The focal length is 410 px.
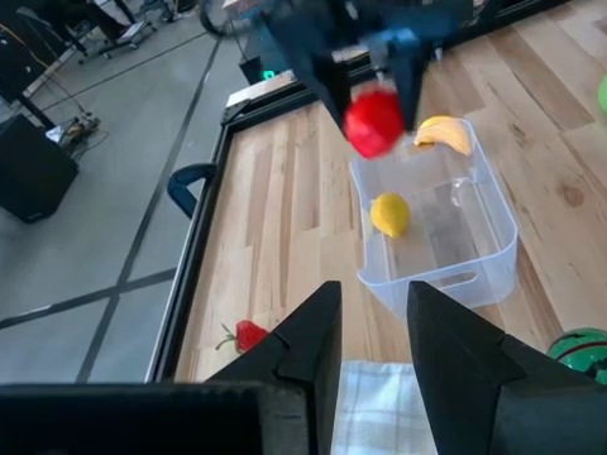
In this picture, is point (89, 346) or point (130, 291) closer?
point (89, 346)

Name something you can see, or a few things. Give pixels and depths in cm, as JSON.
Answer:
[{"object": "small yellow fruit", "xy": [390, 212], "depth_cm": 46.6}, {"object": "red fruit", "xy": [373, 121], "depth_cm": 33.8}]

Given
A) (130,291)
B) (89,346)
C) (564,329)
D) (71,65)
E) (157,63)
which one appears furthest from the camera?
(71,65)

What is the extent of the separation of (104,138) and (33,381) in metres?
2.747

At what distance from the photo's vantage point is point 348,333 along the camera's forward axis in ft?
1.400

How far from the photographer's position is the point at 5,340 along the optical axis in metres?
2.600

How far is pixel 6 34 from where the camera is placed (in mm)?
4231

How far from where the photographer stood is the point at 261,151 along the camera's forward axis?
764 mm

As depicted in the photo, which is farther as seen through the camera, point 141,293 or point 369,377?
point 141,293

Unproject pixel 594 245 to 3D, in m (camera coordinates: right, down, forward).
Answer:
(0.275, 0.017, 0.358)

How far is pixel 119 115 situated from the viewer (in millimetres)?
4593

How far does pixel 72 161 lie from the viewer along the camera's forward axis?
3972mm

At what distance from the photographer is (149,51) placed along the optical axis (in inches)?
224.00

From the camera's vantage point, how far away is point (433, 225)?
0.467 metres

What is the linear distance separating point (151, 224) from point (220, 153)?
2108 millimetres

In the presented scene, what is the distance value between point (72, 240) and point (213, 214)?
9.272 ft

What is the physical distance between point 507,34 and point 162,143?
3.305m

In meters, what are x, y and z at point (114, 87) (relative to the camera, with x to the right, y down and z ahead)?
(-2.344, -1.746, 5.366)
